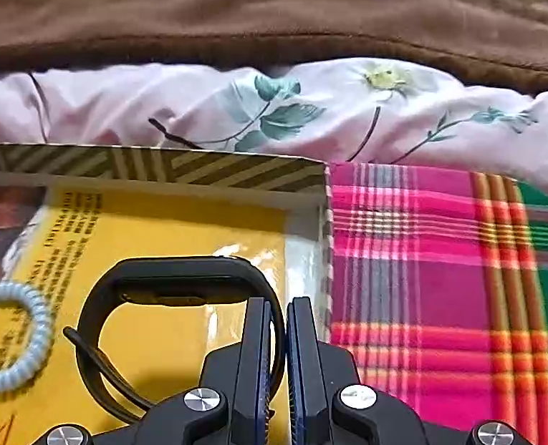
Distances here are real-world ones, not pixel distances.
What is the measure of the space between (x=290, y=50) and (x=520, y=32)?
318mm

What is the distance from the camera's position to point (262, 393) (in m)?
0.08

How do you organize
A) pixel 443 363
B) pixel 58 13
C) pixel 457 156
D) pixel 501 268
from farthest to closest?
pixel 58 13, pixel 457 156, pixel 501 268, pixel 443 363

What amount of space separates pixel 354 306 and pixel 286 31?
0.32 m

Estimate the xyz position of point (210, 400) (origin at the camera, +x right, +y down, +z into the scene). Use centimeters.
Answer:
(-1.2, 3.4, 7.9)

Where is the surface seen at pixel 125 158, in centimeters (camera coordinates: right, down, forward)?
(-7.2, -3.1, 20.4)

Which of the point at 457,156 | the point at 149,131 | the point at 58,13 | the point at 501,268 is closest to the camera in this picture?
the point at 501,268

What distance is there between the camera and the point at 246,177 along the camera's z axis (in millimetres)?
201

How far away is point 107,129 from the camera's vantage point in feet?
1.18

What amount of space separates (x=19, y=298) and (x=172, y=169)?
95 millimetres

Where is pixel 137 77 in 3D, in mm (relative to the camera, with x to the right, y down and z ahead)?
(-125, -131, 374)

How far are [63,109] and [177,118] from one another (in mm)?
117

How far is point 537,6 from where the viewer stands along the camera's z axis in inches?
20.31

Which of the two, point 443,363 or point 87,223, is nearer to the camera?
point 443,363

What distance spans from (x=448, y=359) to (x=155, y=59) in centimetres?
36.7

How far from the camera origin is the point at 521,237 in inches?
7.94

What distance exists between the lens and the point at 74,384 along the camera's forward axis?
0.521 ft

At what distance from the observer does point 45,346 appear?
16.3cm

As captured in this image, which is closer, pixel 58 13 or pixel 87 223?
pixel 87 223

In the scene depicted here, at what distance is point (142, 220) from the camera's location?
0.694 feet

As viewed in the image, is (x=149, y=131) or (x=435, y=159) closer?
(x=435, y=159)

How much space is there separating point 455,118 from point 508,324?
21.1 cm

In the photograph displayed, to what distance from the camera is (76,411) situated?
0.15 meters
